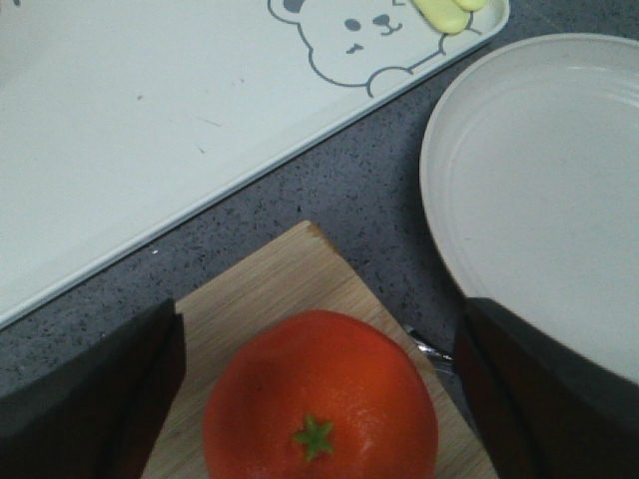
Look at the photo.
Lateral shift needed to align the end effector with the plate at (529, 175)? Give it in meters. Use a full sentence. To be in line with the plate at (529, 175), the fingertips should slide 0.104 m right.
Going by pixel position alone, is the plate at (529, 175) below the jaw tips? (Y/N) N.
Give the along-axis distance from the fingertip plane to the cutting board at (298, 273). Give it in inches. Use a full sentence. Counting only the direction the gripper points, the cutting board at (298, 273) is ahead of the jaw tips by 3.0 in.
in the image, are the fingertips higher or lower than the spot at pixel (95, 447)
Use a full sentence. The fingertips are higher in the image.
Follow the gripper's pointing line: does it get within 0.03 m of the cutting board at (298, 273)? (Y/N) Y
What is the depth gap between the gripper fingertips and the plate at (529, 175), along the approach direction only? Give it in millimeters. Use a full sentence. Projected onto the approach axis, the distance from the fingertips to the plate at (529, 175) comes to 134 mm.
